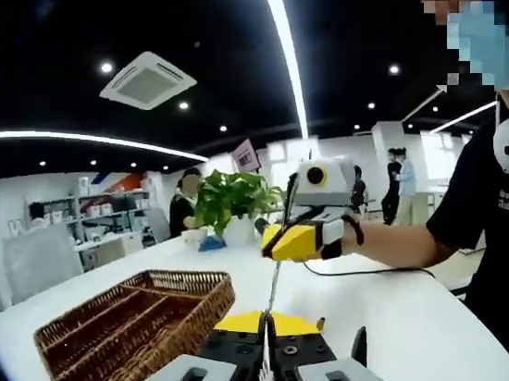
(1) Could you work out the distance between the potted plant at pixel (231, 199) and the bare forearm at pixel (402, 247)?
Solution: roughly 558 millimetres
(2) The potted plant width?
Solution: roughly 248 millimetres
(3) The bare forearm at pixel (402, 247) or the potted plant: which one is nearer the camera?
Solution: the bare forearm
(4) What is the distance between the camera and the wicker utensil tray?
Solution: roughly 185 millimetres
